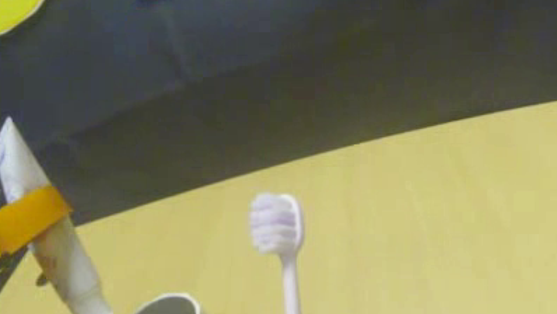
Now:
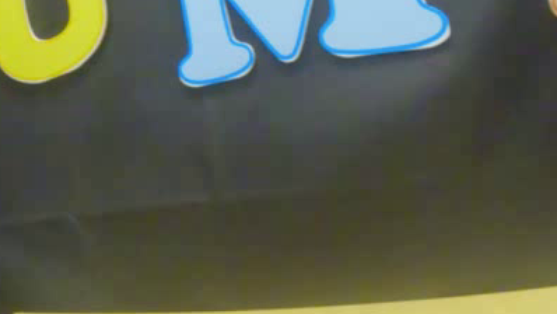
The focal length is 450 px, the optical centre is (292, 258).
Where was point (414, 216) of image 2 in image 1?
[369, 68]
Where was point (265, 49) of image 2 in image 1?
out of view
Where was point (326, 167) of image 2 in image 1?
[279, 39]
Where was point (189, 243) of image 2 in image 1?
[175, 133]
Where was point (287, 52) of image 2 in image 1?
out of view
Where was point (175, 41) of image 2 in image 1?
out of view
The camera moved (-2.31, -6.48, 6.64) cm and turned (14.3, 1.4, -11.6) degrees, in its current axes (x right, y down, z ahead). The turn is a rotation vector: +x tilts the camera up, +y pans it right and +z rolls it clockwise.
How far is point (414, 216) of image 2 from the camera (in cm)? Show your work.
Match in image 1: (369, 68)
Lens distortion: too large to triangulate
Estimated depth: about 58.1 cm
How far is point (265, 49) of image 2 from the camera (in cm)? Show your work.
Match in image 1: out of view, so can't triangulate
Estimated depth: about 51.9 cm
